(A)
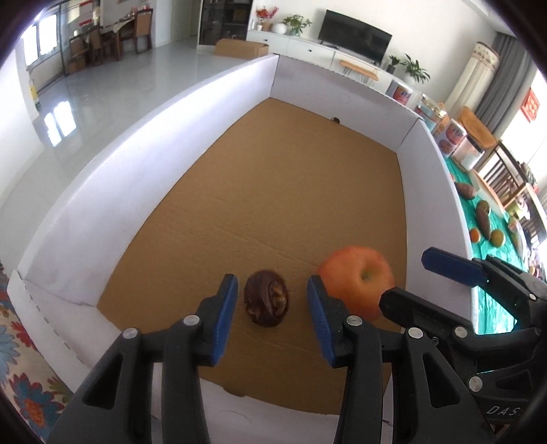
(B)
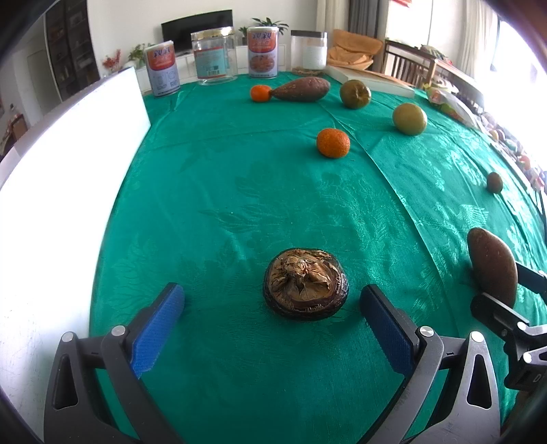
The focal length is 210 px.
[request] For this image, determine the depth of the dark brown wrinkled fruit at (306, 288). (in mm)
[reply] 93
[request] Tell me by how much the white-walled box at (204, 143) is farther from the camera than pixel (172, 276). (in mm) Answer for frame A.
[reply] 75
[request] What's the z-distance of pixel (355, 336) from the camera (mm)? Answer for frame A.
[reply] 69
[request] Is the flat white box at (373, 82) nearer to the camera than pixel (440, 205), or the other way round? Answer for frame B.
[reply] pixel (440, 205)
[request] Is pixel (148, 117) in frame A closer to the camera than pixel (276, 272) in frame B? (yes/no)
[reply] no
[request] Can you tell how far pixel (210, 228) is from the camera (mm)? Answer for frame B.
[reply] 143
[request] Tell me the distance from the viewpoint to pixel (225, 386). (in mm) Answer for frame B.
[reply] 84
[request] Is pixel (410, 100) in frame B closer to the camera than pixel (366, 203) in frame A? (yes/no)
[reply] no
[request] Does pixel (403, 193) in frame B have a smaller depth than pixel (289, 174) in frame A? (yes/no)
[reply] yes
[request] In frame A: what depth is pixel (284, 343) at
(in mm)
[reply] 154
